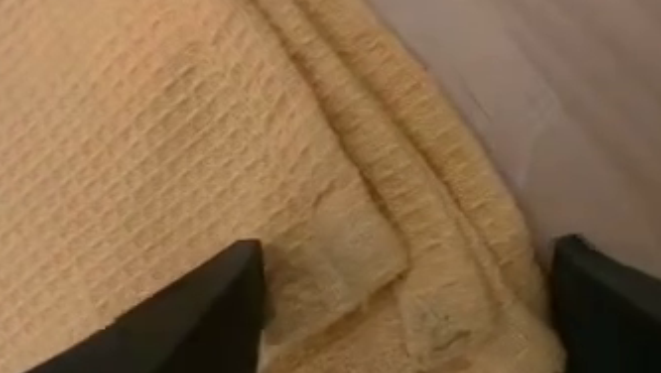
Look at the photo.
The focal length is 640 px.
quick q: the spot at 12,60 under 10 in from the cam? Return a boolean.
True
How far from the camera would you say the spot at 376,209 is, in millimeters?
111 mm
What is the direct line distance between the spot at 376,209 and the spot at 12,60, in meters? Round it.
0.08 m
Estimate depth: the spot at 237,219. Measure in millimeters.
119 mm
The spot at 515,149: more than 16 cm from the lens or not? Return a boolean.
False
